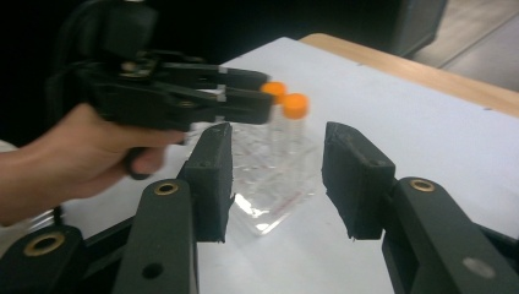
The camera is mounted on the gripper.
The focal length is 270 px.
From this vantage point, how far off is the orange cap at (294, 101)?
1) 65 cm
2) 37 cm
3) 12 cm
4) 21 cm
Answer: 4
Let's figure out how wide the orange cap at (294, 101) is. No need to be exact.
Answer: 2 cm
